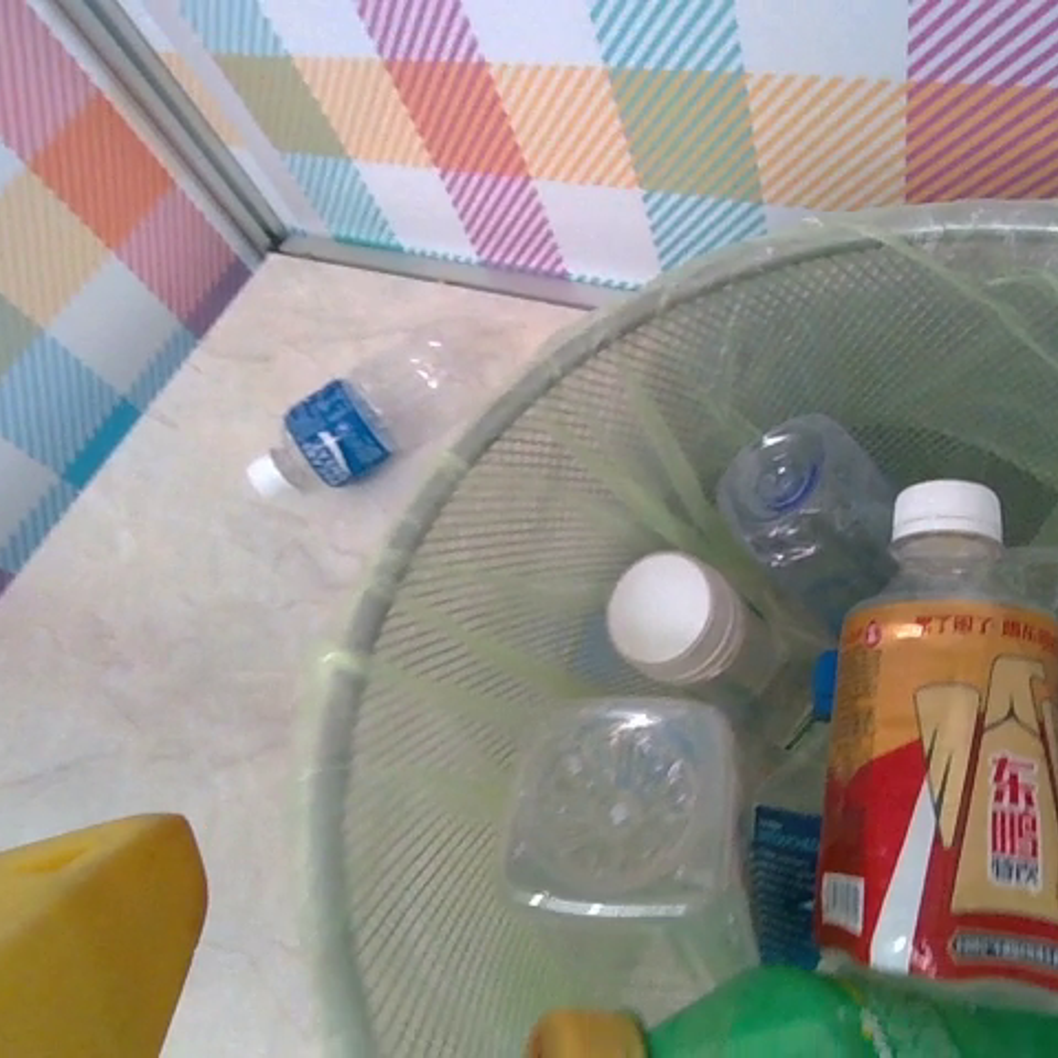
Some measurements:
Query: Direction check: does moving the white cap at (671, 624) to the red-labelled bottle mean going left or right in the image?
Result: Right
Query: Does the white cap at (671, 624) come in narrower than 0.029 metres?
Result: No
